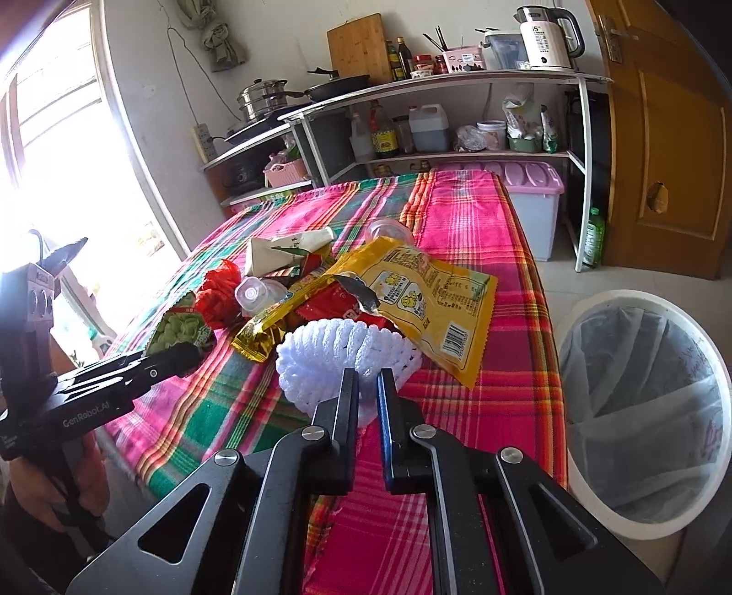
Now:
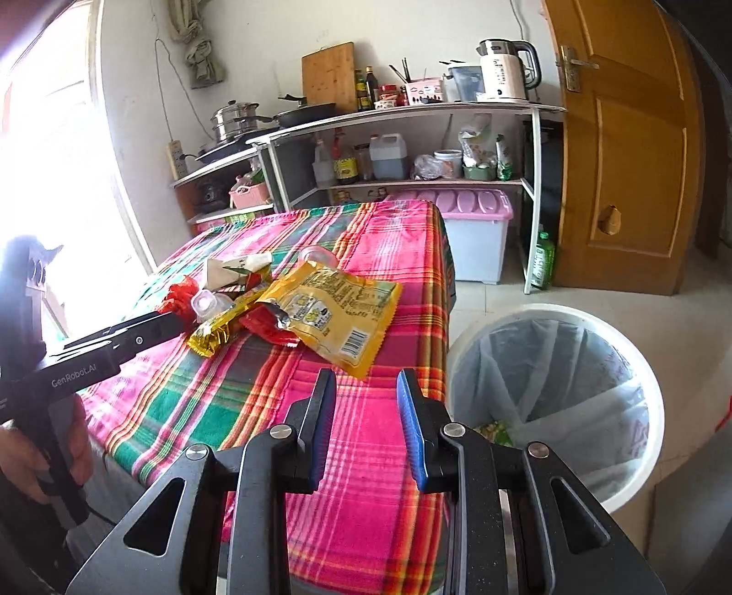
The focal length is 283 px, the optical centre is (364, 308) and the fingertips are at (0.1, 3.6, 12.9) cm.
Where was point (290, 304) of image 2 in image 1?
[377, 281]
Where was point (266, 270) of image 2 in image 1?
[326, 249]
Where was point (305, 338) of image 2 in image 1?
[404, 329]
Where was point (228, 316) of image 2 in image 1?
[284, 309]
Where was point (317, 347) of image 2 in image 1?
[420, 343]
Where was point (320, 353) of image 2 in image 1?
[424, 351]
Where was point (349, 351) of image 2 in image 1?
[452, 350]
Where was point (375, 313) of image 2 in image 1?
[470, 307]
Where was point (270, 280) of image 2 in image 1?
[331, 260]
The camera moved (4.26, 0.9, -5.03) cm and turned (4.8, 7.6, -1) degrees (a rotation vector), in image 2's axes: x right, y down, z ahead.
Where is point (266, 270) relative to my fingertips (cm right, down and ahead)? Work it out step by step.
Same point in image 1: (326, 249)
Lens distortion: too large to triangulate
Estimated depth ≈ 30.4 cm
Right of the camera ≈ -11.0 cm
Down from the camera ≈ -4.3 cm
From the fingertips = (right, down, depth) - fingertips = (-11.0, -4.3, 30.4) - (0.1, 3.6, 12.9) = (-11.1, -7.9, 17.5) cm
Between the fingers? no
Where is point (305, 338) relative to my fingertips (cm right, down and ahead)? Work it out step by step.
Same point in image 1: (404, 329)
Lens distortion: small
With the camera's turn undone = (404, 329) rotated by (-4.8, -7.6, 1) degrees = (366, 353)
Shift in x = 366 - 305 = 61 px
Pixels from centre = 366 - 364 = 2 px
Depth = (focal length × move right - pixels from centre × move ahead) / shift = (283 × 4.26 - 2 × (-5.03)) / 61 = (1205.58 - (-10.06)) / 61 = 1215.64 / 61 = 19.9 cm
Right of the camera = (x - centre x) × depth / focal length = (305 - 364) × 19.9 / 283 = -4.1 cm
Down from the camera = (y - centre y) × depth / focal length = (338 - 308) × 19.9 / 283 = 2.1 cm
From the fingertips = (right, down, depth) - fingertips = (-4.1, 2.1, 19.9) - (0.1, 3.6, 12.9) = (-4.2, -1.5, 7.0) cm
Between the fingers? no
